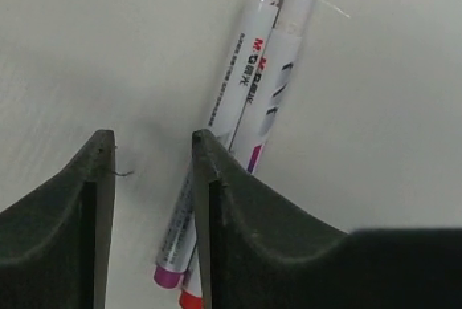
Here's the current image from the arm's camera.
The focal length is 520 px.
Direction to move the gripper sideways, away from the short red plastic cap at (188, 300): left.
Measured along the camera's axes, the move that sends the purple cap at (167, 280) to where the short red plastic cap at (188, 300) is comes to 0.7 cm to the right, 0.8 cm down and 0.4 cm forward.
